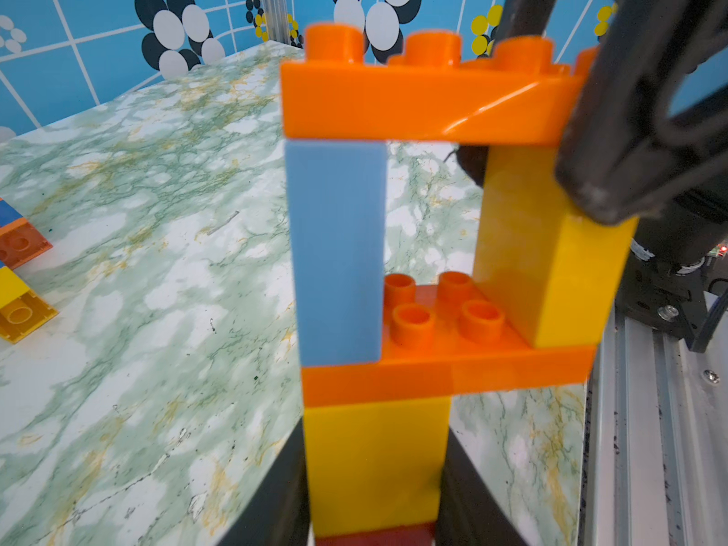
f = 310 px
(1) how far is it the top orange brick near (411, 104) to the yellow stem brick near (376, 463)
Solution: about 6.9 cm
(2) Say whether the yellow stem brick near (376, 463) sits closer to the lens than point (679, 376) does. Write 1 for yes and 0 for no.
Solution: 1
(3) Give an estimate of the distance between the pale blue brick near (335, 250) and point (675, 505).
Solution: about 28.4 cm
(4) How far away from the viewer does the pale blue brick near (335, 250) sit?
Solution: about 5.3 cm
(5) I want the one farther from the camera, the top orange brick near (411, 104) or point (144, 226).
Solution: point (144, 226)
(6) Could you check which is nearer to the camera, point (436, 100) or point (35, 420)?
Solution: point (436, 100)
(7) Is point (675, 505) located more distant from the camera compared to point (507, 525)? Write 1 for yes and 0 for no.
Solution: 1
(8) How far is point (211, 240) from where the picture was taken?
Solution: about 30.8 cm
